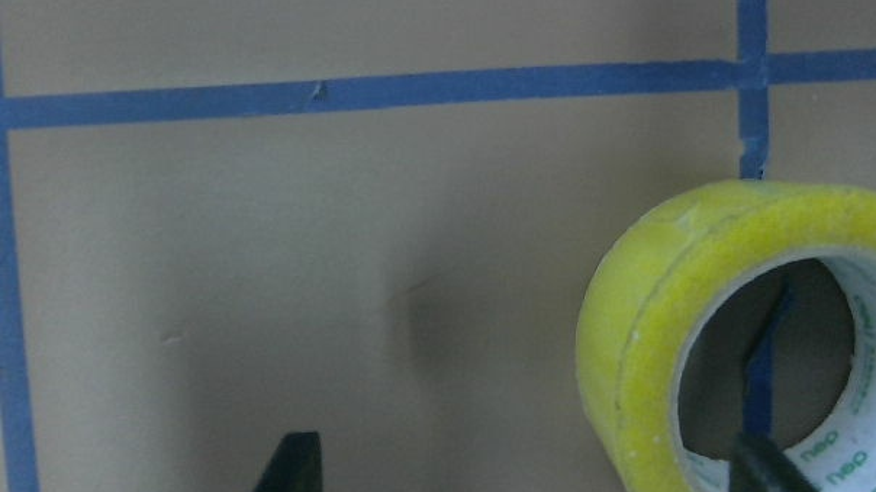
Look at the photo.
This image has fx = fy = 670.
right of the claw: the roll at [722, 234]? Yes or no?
Yes.

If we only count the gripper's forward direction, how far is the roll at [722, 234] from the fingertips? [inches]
0.9

